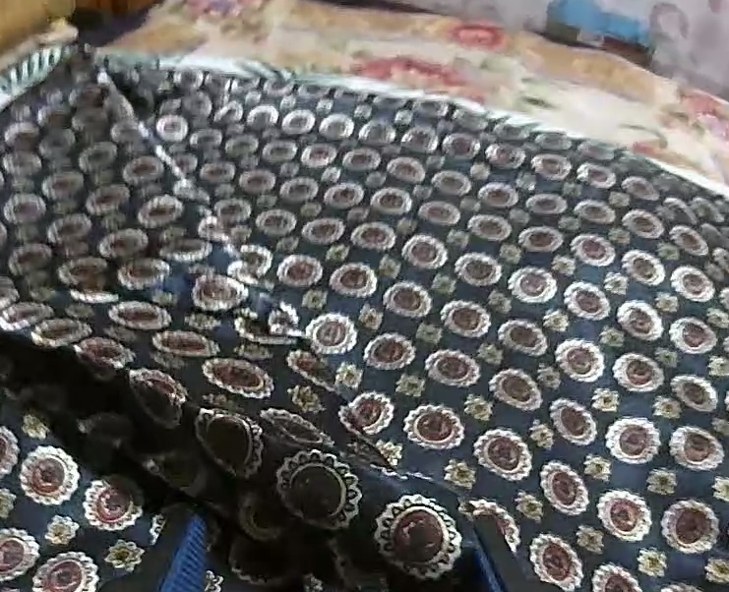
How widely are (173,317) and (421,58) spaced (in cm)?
109.1

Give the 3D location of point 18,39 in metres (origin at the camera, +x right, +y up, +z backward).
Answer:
(-0.263, 0.209, -0.388)

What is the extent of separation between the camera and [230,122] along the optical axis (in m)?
0.29

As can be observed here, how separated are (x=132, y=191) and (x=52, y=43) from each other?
30.3cm

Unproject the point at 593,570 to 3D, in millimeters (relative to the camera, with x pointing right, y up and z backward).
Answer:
(57, -65, -130)

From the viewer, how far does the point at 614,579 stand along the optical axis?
5.05 inches

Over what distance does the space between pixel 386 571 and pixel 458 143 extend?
201 mm

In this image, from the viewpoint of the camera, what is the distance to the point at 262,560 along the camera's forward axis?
0.404 ft

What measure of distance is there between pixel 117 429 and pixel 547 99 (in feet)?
3.50

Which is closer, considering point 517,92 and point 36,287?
point 36,287

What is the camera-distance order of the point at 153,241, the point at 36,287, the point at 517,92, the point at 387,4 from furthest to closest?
the point at 387,4 → the point at 517,92 → the point at 153,241 → the point at 36,287

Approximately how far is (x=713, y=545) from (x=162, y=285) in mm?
182

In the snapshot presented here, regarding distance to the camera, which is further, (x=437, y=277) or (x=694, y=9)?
(x=694, y=9)

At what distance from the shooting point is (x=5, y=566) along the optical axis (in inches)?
4.44

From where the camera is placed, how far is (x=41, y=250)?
20.4 centimetres

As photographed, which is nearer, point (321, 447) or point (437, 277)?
point (321, 447)

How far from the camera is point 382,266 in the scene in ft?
0.69

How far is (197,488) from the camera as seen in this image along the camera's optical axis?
0.13 m

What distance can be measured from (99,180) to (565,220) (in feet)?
0.62

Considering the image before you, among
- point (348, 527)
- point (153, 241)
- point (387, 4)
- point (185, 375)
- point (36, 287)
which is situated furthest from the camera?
point (387, 4)

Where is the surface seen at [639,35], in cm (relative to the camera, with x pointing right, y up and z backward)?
(86.3, 83.6, -164.3)

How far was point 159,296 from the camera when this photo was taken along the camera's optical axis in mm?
185

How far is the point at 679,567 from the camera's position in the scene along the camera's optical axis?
12.8 cm
